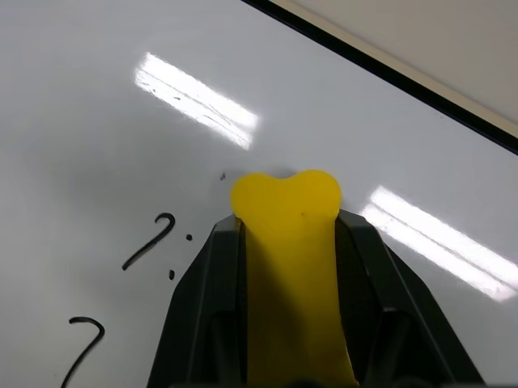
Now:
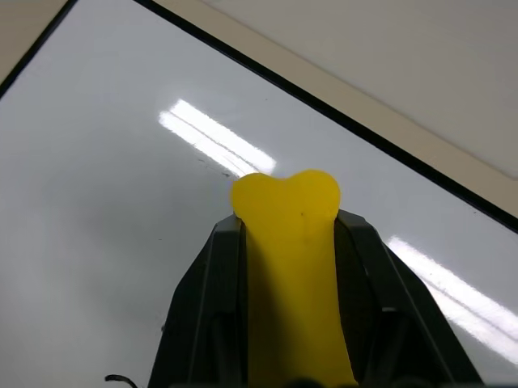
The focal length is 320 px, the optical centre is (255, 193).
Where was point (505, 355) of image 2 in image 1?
[432, 257]
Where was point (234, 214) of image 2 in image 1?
on the gripper
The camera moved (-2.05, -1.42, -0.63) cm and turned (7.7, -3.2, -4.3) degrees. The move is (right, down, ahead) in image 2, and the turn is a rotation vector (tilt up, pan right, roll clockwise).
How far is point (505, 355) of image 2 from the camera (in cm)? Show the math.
Same point in image 1: (432, 257)
Lens distortion: small
With the camera's turn undone = (432, 257) rotated by (-7.7, 3.2, 4.3) degrees = (457, 321)
Disparity in x = 457 - 505 = -48 px
Pixels from centre = 457 - 255 = 202 px
Depth = (focal length · move right - pixels from centre · move ahead) / disparity = (320 · (-2.05) - 202 · (-0.63)) / (-48) = (-656 - (-127.26)) / (-48) = -528.74 / (-48) = 11.0 cm
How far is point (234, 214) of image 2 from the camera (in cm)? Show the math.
Same point in image 1: it moves with the camera, so can't triangulate
Estimated depth ≈ 9.6 cm
